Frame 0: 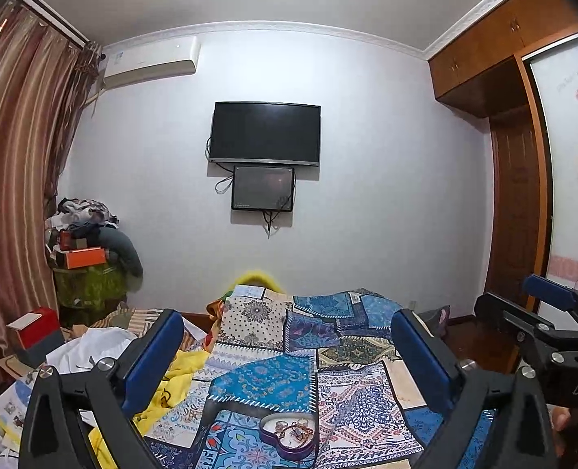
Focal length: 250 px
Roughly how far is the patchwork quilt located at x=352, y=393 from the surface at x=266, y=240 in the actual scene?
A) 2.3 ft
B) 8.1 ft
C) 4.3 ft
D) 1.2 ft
C)
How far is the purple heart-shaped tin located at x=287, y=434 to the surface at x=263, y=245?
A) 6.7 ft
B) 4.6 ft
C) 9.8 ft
B)
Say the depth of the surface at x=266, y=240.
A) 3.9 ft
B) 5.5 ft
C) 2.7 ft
B)
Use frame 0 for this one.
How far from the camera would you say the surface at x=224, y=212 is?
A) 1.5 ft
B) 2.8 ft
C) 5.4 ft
C)
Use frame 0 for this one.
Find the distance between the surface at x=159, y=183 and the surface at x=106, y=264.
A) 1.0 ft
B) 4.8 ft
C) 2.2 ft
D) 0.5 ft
C)
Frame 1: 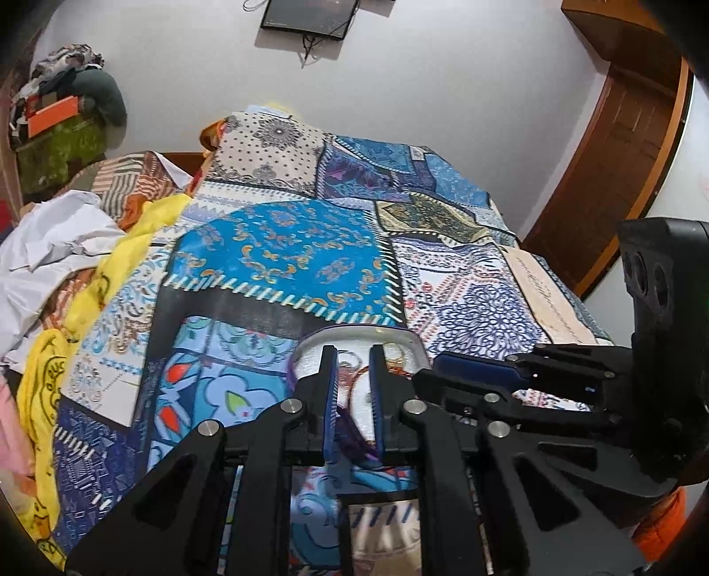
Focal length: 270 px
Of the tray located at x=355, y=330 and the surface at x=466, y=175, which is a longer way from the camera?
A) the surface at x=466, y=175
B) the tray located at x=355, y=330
A)
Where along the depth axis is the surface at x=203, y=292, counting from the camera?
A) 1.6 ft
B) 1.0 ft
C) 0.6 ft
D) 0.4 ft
C)
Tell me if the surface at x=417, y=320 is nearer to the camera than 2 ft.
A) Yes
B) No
A)
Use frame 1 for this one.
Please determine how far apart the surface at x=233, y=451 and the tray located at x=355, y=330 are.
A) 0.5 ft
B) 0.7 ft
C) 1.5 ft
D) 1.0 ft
A)
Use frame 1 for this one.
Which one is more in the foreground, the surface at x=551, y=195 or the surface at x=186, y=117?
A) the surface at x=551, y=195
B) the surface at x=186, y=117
B)
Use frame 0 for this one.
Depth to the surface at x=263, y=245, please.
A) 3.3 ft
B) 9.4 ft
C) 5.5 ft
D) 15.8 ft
C)
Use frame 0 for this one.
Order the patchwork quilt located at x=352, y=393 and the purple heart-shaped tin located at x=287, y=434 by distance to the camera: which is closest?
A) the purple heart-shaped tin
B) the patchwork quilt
A)
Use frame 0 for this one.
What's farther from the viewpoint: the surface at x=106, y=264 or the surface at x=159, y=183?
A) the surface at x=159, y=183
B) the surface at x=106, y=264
A)
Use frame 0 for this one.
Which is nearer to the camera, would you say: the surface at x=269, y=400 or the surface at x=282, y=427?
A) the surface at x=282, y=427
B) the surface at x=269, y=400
A)
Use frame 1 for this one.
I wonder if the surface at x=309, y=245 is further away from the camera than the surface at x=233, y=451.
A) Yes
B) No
A)
